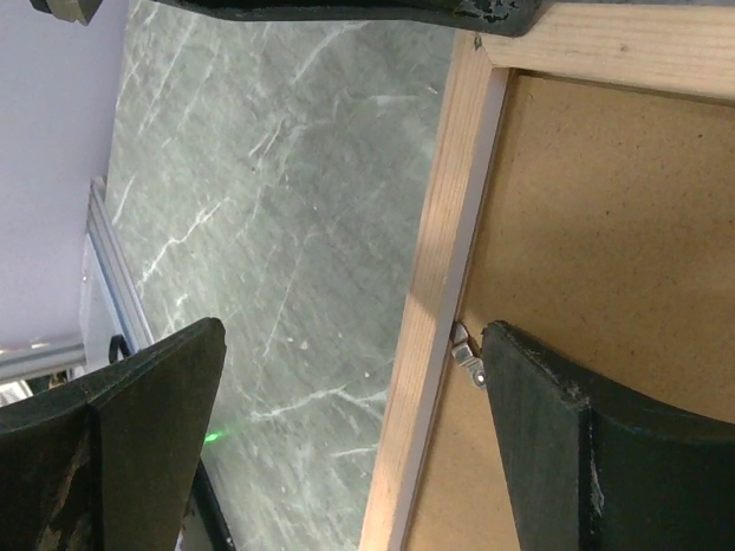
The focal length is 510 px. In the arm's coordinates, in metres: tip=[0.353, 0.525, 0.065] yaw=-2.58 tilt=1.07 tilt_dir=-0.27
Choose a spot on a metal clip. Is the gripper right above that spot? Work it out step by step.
Metal clip: at (462, 352)
Spot straight below the gripper: (418, 314)
Gap right in the picture ≈ 0.010 m
Gap up in the picture ≈ -0.012 m
Picture right, in the arm's axes = (cos(yaw), sin(yaw)) = (cos(-2.58), sin(-2.58)) = (-0.846, -0.533)
Picture up, in the arm's axes = (-sin(yaw), cos(yaw)) = (0.533, -0.846)
Move = gap right * picture right + gap up * picture up = 0.010 * (-0.846, -0.533) + (-0.012) * (0.533, -0.846) = (-0.015, 0.005) m
New position = tip + move = (0.353, 0.525) + (-0.015, 0.005) = (0.338, 0.530) m
Distance to move = sqrt((-0.015)^2 + 0.005^2) = 0.016 m
Lined up (within 0.02 m)? 0.016 < 0.02, so yes
